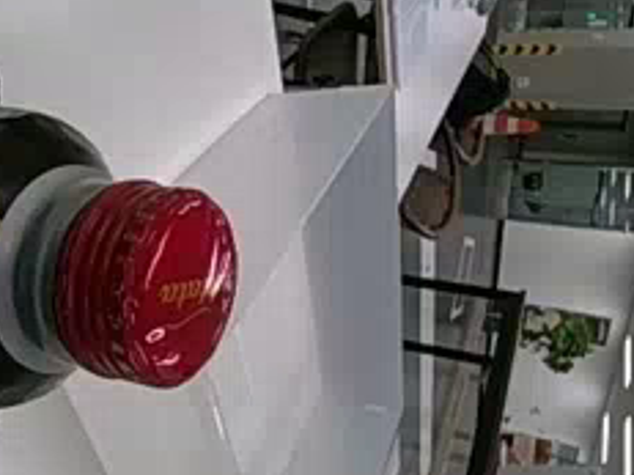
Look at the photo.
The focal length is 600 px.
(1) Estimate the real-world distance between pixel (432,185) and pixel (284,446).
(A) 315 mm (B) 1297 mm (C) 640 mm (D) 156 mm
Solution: B
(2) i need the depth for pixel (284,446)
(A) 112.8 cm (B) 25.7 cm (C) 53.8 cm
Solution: C
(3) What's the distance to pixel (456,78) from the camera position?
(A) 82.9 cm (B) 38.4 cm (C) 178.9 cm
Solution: C
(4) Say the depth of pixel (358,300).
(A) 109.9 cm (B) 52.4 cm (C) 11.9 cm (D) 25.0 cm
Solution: B
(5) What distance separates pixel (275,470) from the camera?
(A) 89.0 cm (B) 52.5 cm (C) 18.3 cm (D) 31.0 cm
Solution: B
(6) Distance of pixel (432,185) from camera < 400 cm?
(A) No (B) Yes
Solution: B
